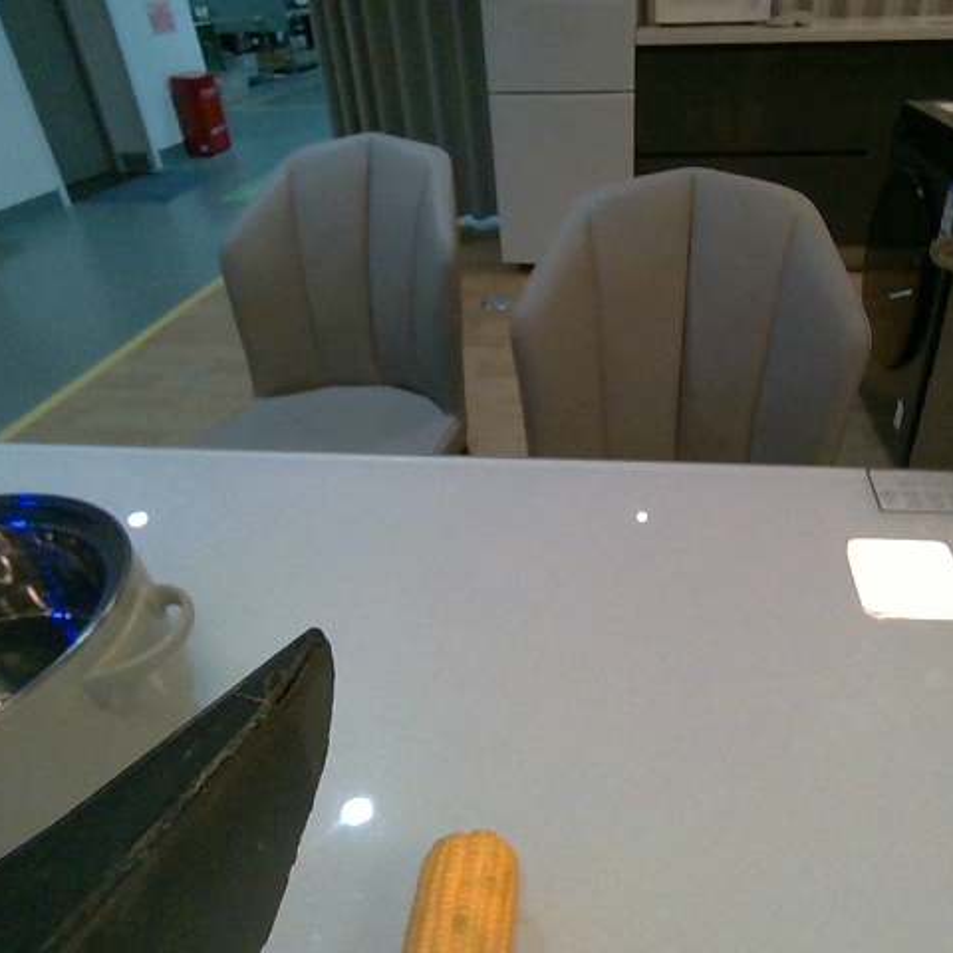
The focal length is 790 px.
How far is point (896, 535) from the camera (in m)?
0.726
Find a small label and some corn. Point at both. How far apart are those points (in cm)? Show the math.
Small label: pixel (948, 493), depth ~ 77.6 cm
Corn: pixel (465, 894), depth ~ 37.7 cm
Offset in the image plane ~ 45.2 cm
Depth offset = 77.6 - 37.7 = 39.9 cm
Straight-line distance = sqrt(offset in the image plane**2 + depth offset**2) = sqrt(45.2**2 + 39.9**2) = 60.3 cm
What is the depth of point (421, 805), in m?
0.481
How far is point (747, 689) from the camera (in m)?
0.568
